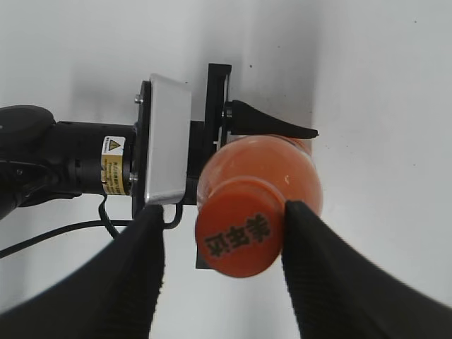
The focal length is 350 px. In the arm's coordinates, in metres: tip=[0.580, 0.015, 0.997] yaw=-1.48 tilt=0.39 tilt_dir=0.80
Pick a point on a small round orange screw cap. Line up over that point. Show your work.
Small round orange screw cap: at (239, 236)
Where the gripper would land: (224, 231)
Gap right in the image ≈ 0.007 m
Gap up in the image ≈ 0.002 m
Image right, in the arm's axes = (cos(yaw), sin(yaw)) = (cos(-1.48), sin(-1.48)) = (0.091, -0.996)
Image up, in the arm's axes = (-sin(yaw), cos(yaw)) = (0.996, 0.091)
Move = gap right × image right + gap up × image up = 0.007 × (0.091, -0.996) + 0.002 × (0.996, 0.091) = (0.003, -0.007) m
New position = tip + move = (0.580, 0.015) + (0.003, -0.007) = (0.583, 0.008) m
Distance to move = √(0.003² + (-0.007)²) = 0.008 m
Lined up before moving (within 0.02 m)? 0.008 < 0.02, so yes
